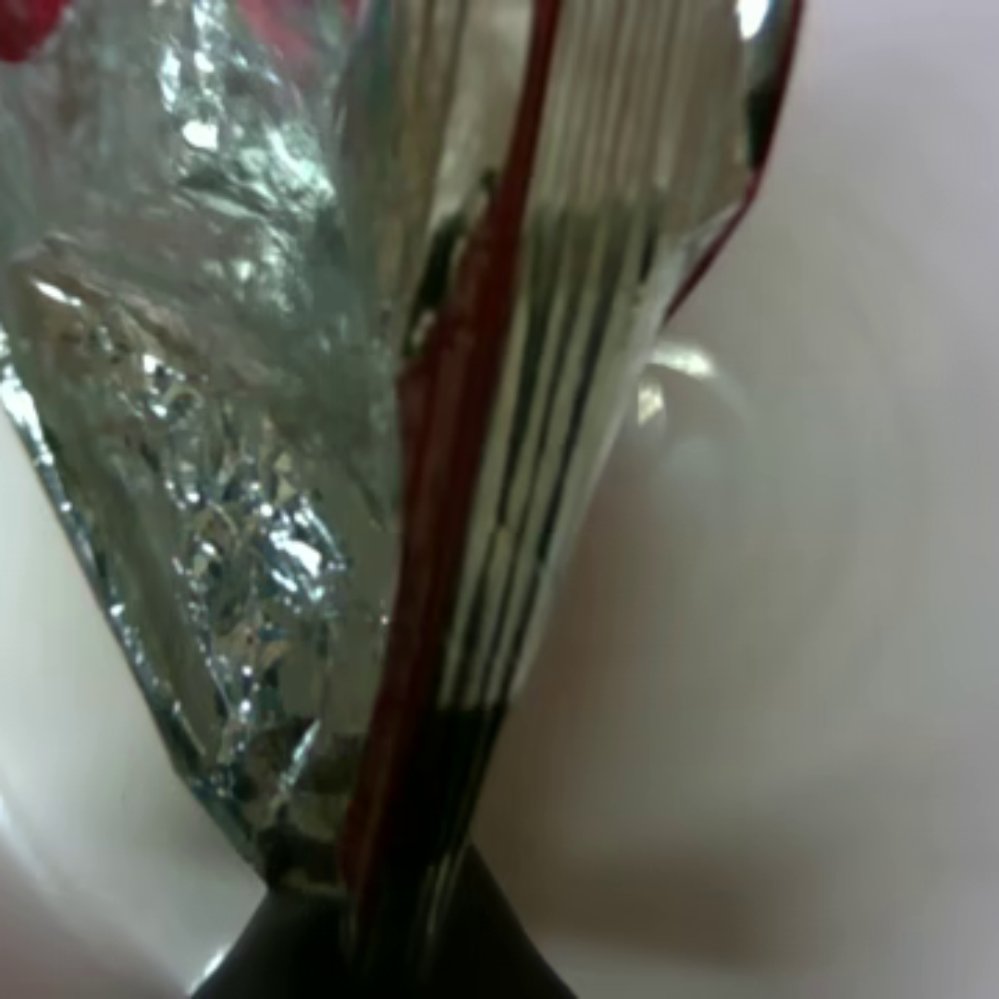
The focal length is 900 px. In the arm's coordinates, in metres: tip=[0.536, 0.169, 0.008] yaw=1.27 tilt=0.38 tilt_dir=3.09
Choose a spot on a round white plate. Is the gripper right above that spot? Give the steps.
Round white plate: at (886, 778)
Where the gripper would land: (386, 805)
Error right in the image: about 0.054 m
Error up in the image: about 0.005 m
Image right, in the arm's axes = (cos(yaw), sin(yaw)) = (cos(1.27), sin(1.27)) = (0.296, 0.955)
Image up, in the arm's axes = (-sin(yaw), cos(yaw)) = (-0.955, 0.296)
Move = error right * image right + error up * image up = 0.054 * (0.296, 0.955) + 0.005 * (-0.955, 0.296) = (0.011, 0.053) m
New position = tip + move = (0.536, 0.169) + (0.011, 0.053) = (0.547, 0.222) m
Distance to move = sqrt(0.011^2 + 0.053^2) = 0.054 m
Lined up (within 0.02 m)? 0.054 >= 0.02, so no
